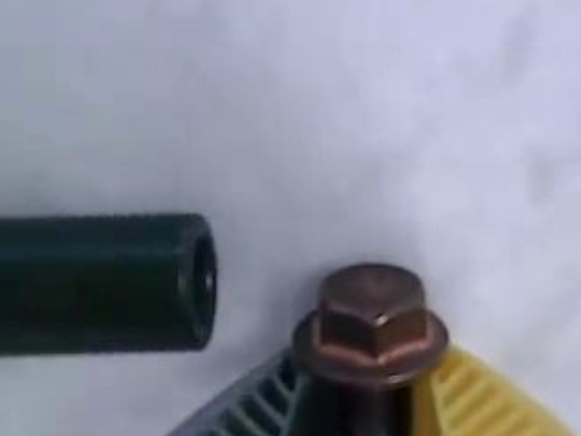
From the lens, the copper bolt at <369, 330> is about 10.6 centimetres away.
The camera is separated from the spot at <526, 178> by 11.7 centimetres.
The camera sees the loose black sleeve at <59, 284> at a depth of 11.3 centimetres.
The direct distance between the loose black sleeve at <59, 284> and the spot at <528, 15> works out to 7.2 centimetres.
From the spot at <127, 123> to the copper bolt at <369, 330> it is 4.6 centimetres.
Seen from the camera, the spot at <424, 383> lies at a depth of 11.0 centimetres.
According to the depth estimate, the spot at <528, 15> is 10.9 centimetres from the camera.
